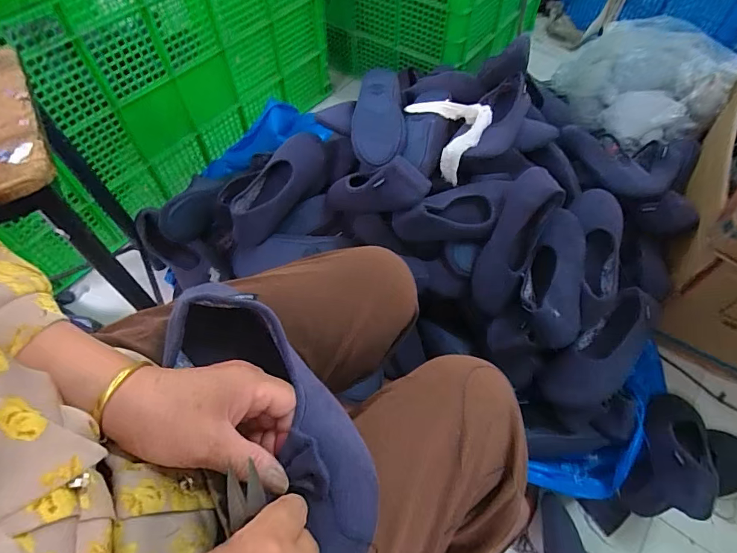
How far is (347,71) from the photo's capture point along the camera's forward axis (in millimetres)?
1458

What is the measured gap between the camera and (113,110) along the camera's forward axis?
869mm

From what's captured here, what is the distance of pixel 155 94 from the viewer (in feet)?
3.025

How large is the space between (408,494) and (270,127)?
1024 millimetres

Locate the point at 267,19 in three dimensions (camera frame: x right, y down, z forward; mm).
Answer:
(-252, -640, 1040)

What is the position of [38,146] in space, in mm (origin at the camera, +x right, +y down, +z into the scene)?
(-366, -144, 463)

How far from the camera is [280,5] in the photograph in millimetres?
1034

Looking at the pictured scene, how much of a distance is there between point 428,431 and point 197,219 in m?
0.718

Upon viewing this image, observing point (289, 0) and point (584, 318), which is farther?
point (289, 0)

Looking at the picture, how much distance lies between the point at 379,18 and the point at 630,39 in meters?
0.722

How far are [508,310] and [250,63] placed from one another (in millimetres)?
896

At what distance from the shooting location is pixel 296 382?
303mm

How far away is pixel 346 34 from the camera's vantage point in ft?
4.292

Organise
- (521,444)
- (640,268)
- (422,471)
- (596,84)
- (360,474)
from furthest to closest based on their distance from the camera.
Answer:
(596,84)
(640,268)
(521,444)
(422,471)
(360,474)

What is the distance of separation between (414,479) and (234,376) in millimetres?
154

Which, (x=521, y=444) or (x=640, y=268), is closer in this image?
(x=521, y=444)

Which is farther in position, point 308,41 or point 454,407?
point 308,41

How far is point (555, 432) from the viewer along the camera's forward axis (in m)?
0.715

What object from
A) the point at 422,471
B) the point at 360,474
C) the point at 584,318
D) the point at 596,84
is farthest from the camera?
the point at 596,84

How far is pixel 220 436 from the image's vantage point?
0.254 meters

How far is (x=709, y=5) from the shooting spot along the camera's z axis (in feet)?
4.270

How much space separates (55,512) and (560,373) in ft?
2.272

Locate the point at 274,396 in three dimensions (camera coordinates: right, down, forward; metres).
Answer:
(-0.063, 0.081, 0.280)
